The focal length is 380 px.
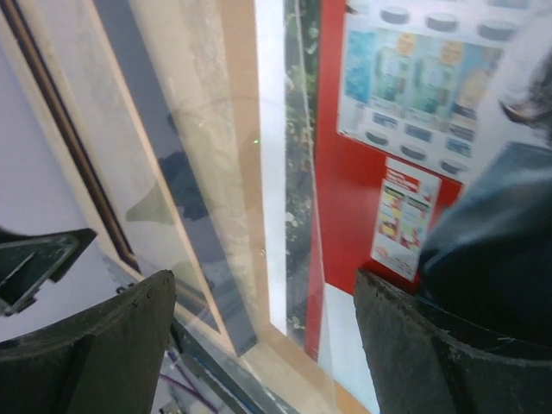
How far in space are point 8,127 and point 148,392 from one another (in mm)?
807

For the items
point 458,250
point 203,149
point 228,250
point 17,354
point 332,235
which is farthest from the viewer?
point 228,250

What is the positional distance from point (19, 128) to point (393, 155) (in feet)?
2.744

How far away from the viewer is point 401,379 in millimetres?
95

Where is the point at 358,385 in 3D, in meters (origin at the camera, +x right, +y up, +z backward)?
(0.042, -0.091, -0.189)

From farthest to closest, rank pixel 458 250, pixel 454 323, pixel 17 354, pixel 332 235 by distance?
pixel 332 235, pixel 458 250, pixel 454 323, pixel 17 354

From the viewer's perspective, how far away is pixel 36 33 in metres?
0.423

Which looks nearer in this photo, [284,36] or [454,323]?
[454,323]

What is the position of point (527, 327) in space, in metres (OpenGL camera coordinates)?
(0.070, -0.033, -0.104)

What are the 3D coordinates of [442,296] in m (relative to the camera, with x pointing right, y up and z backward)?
(0.054, -0.029, -0.122)

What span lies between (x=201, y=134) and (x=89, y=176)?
1.284 ft

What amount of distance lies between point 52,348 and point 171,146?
19.0cm

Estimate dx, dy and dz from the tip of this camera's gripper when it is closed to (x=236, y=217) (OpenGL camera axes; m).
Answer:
(-0.018, 0.022, -0.075)

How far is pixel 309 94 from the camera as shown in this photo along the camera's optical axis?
0.425ft

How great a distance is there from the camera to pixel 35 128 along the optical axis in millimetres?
747

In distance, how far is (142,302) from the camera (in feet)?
0.350

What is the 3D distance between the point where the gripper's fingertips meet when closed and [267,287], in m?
0.079

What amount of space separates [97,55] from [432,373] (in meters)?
0.315

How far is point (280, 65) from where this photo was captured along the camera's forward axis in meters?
0.134

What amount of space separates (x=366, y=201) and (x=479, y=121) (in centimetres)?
4.7

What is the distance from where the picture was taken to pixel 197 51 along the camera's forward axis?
17.9 cm

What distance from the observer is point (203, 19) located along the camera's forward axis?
0.535ft

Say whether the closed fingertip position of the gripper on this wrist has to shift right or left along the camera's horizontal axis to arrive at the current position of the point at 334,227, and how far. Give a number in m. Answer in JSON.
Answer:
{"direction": "right", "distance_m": 0.028}

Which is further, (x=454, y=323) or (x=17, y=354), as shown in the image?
(x=454, y=323)

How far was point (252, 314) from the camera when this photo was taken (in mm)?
267

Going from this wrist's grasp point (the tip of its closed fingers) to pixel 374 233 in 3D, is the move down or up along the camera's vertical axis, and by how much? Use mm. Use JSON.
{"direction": "up", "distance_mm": 19}

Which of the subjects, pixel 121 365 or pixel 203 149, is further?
pixel 203 149
